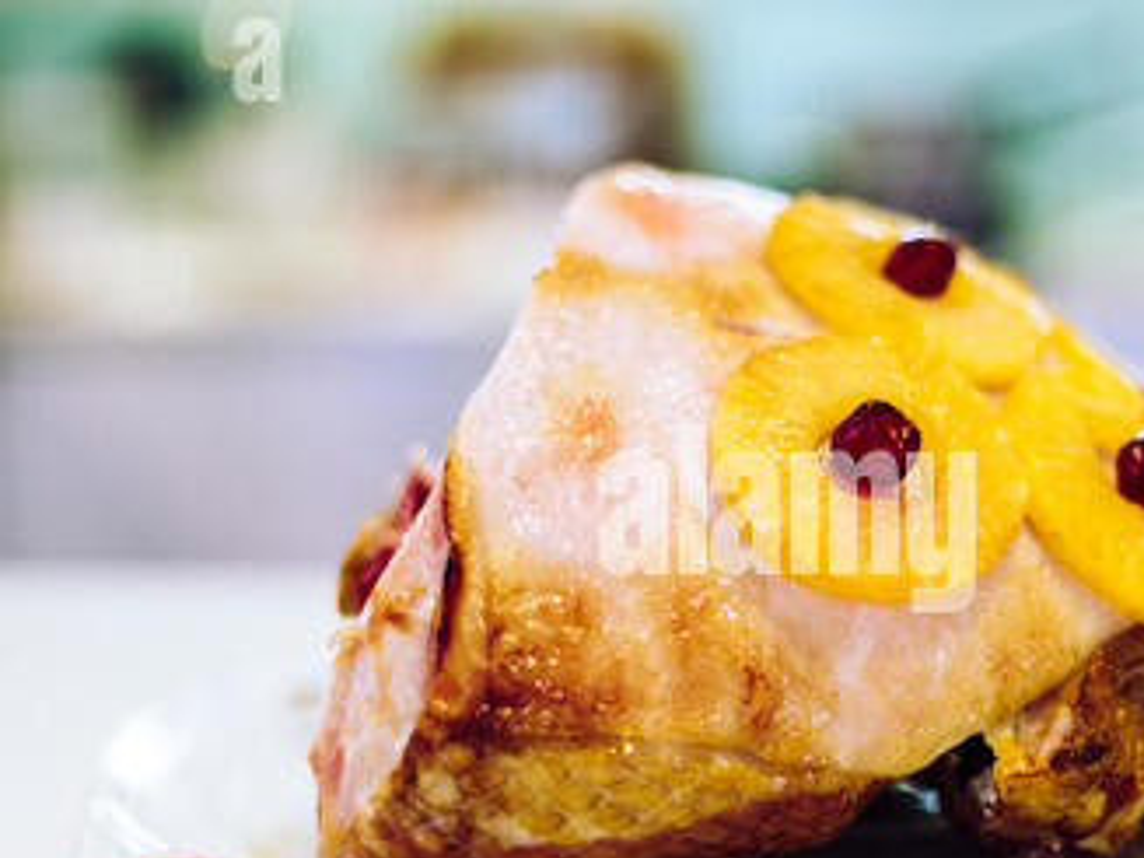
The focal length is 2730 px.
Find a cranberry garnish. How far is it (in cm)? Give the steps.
Location: (872, 443)
Endpoints: (848, 488), (897, 407)
Apparent size = √((897 - 848)² + (488 - 407)²) = 95 px
Real size ≈ 2.3 cm
Distance from the camera = focal length × real size / apparent size = 2730 × 2.3 / 95 = 66.1 cm
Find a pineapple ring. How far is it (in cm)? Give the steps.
Location: (830, 513)
Endpoints: (718, 407), (1012, 537)
Apparent size = √((1012 - 718)² + (537 - 407)²) = 321 px
Real size ≈ 7.8 cm
Distance from the camera = focal length × real size / apparent size = 2730 × 7.8 / 321 = 66.3 cm
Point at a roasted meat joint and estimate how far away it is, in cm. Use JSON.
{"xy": [771, 565], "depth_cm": 65.3}
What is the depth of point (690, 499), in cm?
65.8
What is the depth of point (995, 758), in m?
0.686
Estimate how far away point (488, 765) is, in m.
0.653
